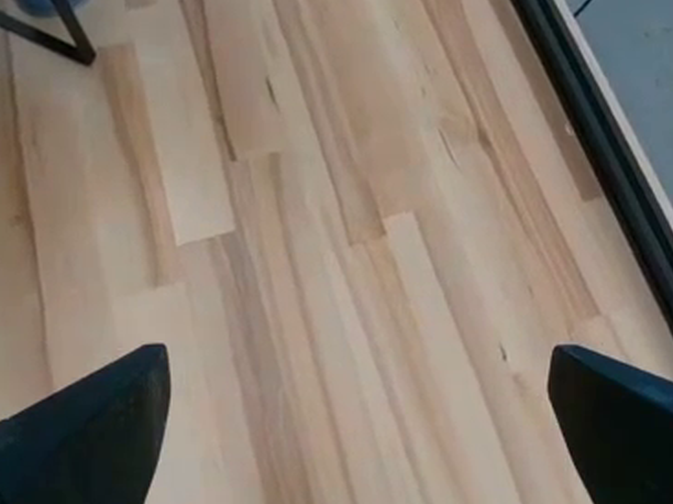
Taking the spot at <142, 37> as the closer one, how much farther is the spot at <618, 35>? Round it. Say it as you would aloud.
Forty-three inches.

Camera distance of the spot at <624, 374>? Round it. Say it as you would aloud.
Four inches.

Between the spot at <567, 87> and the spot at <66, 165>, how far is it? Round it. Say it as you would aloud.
Fourteen inches.

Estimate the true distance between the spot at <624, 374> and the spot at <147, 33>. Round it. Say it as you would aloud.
Eighteen inches.

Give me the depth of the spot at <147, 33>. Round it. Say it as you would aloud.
Eighteen inches.

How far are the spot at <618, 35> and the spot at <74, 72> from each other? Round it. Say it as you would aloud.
Fifty-nine inches.

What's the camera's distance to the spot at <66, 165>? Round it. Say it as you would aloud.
Sixteen inches.

